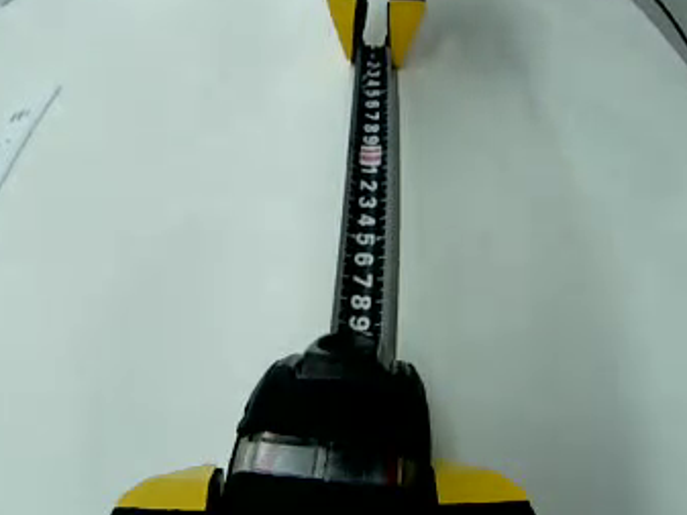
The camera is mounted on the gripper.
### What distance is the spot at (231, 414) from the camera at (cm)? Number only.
16.1

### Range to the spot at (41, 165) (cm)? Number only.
25.2

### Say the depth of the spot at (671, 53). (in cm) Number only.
27.6

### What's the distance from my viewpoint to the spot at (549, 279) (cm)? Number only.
17.9

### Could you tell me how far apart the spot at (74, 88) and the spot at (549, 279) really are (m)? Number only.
0.379

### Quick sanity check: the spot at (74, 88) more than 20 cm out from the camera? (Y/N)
Y

